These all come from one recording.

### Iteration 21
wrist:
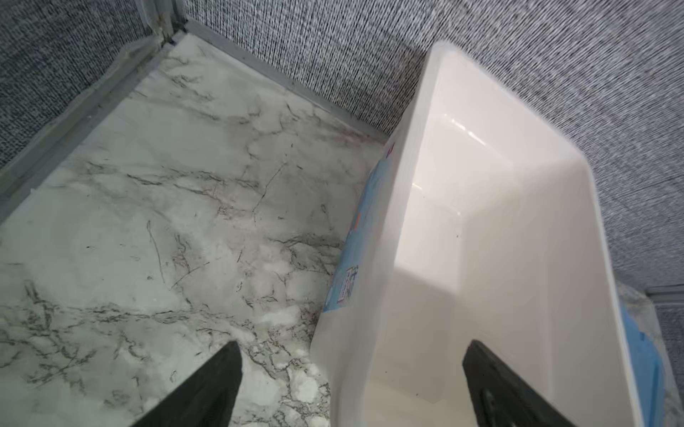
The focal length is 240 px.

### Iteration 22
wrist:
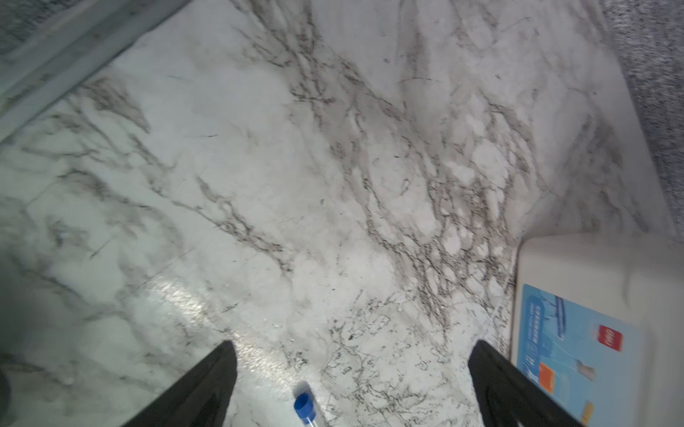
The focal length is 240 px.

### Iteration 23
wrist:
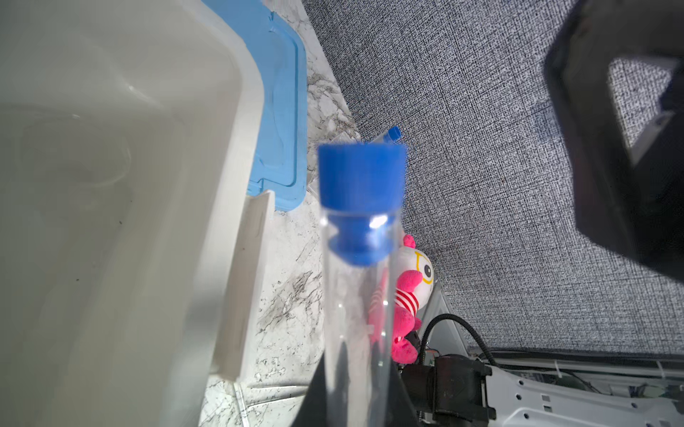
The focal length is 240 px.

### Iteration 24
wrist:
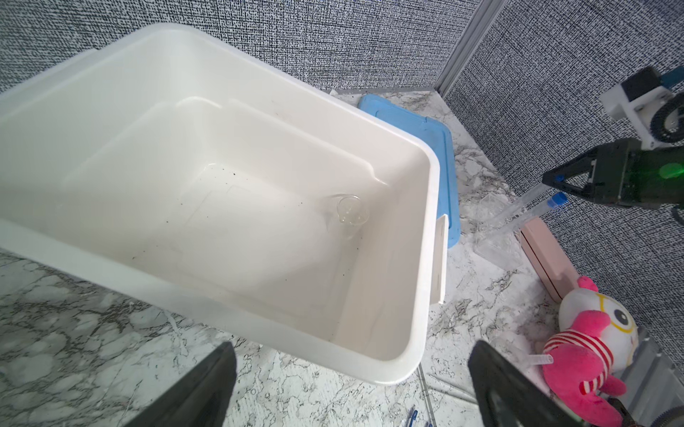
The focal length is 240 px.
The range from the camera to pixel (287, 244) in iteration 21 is 285 millimeters.
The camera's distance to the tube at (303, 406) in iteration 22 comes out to 213 millimeters.
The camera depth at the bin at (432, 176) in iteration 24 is 255 millimeters.
